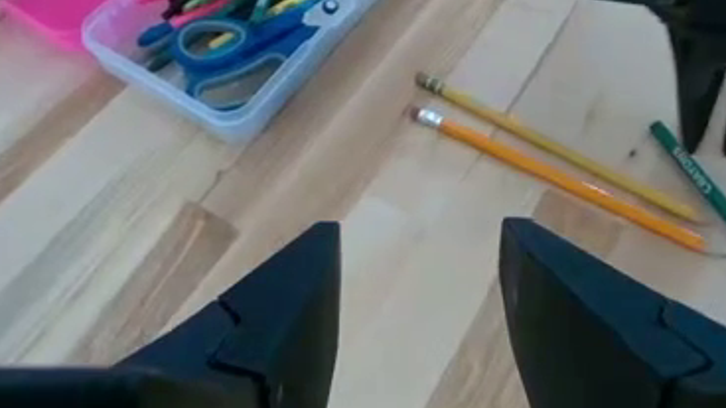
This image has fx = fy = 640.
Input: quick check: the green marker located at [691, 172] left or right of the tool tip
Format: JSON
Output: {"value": "right"}
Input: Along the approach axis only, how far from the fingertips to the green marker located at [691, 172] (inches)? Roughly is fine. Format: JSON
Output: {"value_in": 10}
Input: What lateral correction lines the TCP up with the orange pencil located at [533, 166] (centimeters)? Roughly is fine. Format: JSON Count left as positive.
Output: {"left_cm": -9}
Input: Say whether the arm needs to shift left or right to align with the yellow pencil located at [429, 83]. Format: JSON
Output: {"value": "right"}
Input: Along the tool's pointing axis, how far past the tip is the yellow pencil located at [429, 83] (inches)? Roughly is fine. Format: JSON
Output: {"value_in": 12}
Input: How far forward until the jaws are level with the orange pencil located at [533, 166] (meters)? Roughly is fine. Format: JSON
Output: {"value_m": 0.25}
